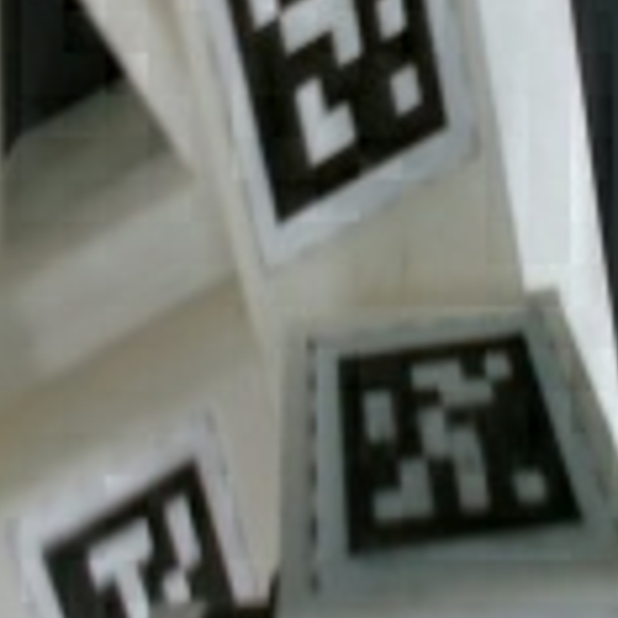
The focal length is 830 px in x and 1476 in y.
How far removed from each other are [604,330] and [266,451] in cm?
9.4

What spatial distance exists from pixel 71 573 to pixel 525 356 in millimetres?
62

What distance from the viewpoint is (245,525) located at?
0.111 meters

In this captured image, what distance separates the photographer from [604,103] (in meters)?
0.190

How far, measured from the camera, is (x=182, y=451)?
10.9 centimetres

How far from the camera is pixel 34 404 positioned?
0.384 feet

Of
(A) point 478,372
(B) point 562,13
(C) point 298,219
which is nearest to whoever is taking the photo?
(A) point 478,372

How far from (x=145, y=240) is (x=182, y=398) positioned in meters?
0.014

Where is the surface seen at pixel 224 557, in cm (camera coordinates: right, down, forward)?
(-1.1, 1.8, 11.2)

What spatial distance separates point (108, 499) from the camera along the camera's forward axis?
4.36 inches

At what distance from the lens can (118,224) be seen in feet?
0.373

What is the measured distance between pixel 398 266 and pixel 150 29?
0.036 meters

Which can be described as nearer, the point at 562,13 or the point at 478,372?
the point at 478,372

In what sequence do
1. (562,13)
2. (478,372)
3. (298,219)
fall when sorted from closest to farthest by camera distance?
(478,372), (298,219), (562,13)

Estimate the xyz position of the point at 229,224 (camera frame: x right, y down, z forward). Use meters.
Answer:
(-0.010, -0.006, 0.105)

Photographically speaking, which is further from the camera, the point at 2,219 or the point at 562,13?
the point at 562,13

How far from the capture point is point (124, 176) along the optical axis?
0.387 ft

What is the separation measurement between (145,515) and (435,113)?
4.7cm

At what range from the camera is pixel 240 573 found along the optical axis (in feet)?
0.369

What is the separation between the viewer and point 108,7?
0.107 meters

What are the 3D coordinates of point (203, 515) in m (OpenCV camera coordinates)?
(-0.013, 0.015, 0.111)

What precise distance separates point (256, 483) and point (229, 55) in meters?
0.031

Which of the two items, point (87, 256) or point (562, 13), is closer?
point (87, 256)
